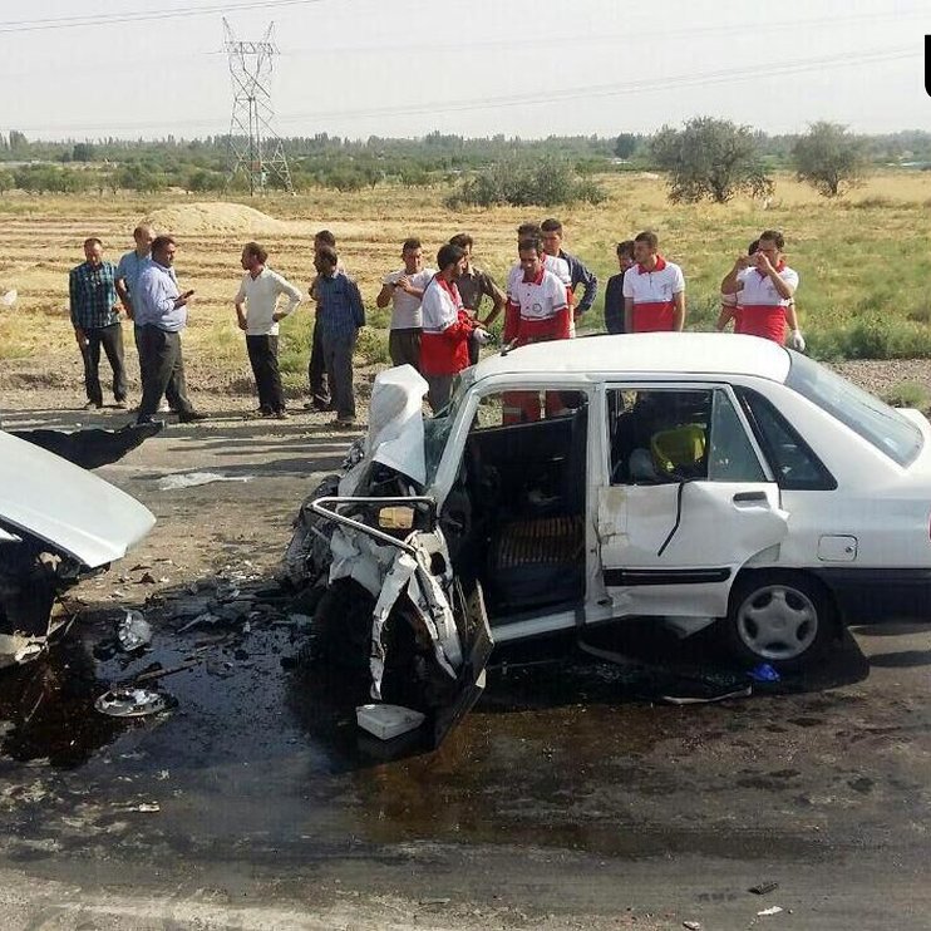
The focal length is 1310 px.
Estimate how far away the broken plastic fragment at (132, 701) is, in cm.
646.5
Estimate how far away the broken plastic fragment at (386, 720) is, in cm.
598.0
